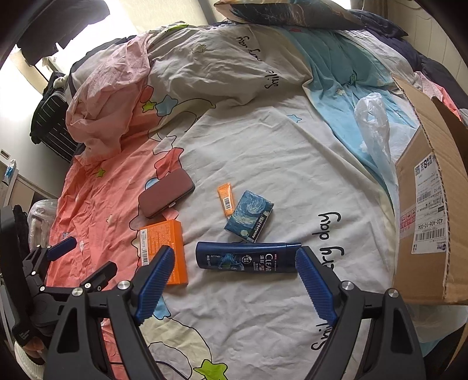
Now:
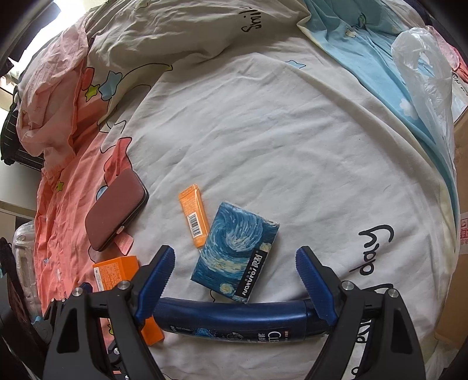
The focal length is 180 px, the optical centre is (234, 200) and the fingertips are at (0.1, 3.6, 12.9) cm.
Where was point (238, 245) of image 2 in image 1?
[252, 210]
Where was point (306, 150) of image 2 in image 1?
[292, 170]
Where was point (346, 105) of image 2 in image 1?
[319, 147]
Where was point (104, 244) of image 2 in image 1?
[156, 213]
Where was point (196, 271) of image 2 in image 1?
[228, 223]
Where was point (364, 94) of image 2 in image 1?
[333, 140]
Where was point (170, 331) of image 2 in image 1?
[202, 264]
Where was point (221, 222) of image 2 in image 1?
[245, 199]
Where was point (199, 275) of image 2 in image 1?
[230, 225]
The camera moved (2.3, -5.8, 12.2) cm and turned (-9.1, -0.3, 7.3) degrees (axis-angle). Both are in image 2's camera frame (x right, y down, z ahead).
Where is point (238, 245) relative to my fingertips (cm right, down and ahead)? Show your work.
Same point in image 1: (252, 210)
Lens distortion: small
With the camera's turn undone = (252, 210) rotated by (9.1, 0.3, -7.3) degrees = (252, 179)
Shift in y = 179 − 245 = -66 px
Pixels from centre = 179 − 200 = -21 px
Depth = (focal length × move down − pixels from centre × move ahead) / shift = (180 × (-5.8) − (-21) × 12.2) / (-66) = (-1044 − (-256.2)) / (-66) = -787.8 / (-66) = 11.9 cm
Right of the camera = (x − centre x) × depth / focal length = (238 − 234) × 11.9 / 180 = 0.3 cm
Down from the camera = (y − centre y) × depth / focal length = (245 − 200) × 11.9 / 180 = 3.0 cm
Offset = (right, down, depth) − fingertips = (0.3, 3.0, 11.9) − (0.1, 3.6, 12.9) = (0.2, -0.6, -1.0) cm
Between the fingers? yes
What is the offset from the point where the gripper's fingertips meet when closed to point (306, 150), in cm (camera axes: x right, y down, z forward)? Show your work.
Same point in image 1: (292, 170)
Lens distortion: too large to triangulate
Estimated depth ≈ 14.4 cm
Right of the camera ≈ 6.2 cm
Down from the camera ≈ -4.3 cm
Offset = (right, down, depth) − fingertips = (6.2, -4.3, 14.4) − (0.1, 3.6, 12.9) = (6.1, -7.9, 1.5) cm
Between the fingers? no
